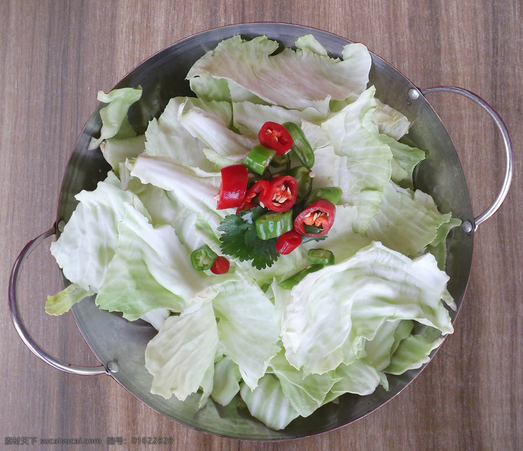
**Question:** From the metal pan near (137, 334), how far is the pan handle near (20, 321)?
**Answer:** roughly 7.3 centimeters

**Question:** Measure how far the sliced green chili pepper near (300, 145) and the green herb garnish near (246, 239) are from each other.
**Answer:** I get 6.5 centimeters.

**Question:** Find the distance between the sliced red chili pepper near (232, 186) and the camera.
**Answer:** 32.3 centimeters or so.

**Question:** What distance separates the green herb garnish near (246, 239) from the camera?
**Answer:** About 33.8 centimeters.

